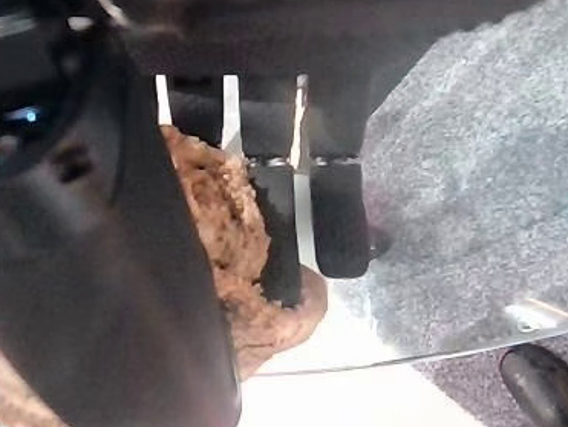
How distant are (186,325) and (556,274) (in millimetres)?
582

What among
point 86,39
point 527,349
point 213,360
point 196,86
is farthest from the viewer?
point 527,349

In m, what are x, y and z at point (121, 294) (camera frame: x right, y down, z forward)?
(-0.024, 0.012, 0.067)

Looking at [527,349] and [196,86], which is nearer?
[196,86]

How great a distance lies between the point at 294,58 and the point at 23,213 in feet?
0.147

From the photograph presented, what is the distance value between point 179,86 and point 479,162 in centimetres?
54.4

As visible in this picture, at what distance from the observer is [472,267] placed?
2.007 feet

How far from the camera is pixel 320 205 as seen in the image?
0.128m

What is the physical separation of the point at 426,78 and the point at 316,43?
0.616m

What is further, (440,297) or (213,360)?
(440,297)

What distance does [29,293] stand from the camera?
0.202 feet

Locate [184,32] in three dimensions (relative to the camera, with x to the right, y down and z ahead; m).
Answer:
(-0.013, -0.024, 0.059)

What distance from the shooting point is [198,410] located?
89 millimetres

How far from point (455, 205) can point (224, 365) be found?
57.5cm

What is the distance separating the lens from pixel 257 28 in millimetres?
60

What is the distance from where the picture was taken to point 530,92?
0.565 metres

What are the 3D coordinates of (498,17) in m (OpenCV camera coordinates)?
(0.028, -0.026, 0.065)

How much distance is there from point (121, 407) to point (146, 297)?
0.99 inches

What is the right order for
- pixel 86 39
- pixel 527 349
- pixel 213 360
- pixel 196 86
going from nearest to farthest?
pixel 86 39 < pixel 213 360 < pixel 196 86 < pixel 527 349

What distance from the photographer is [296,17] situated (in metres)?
0.058

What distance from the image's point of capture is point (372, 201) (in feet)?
2.285

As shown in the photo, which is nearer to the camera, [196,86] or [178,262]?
[178,262]

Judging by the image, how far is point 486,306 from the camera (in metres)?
0.607
